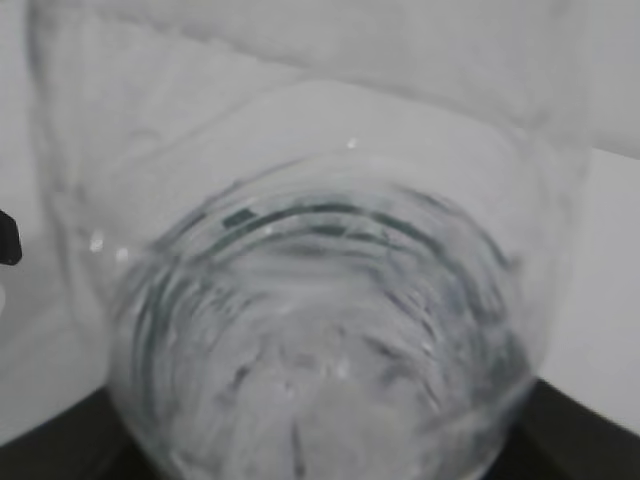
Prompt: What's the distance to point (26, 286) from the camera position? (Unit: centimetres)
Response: 31 centimetres

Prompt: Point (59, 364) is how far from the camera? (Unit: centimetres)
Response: 27 centimetres

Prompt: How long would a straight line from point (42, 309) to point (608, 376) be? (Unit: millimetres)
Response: 325 millimetres

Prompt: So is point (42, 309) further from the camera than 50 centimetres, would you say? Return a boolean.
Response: false

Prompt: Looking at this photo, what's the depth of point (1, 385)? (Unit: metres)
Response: 0.26 metres

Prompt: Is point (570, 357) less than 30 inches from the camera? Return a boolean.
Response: true

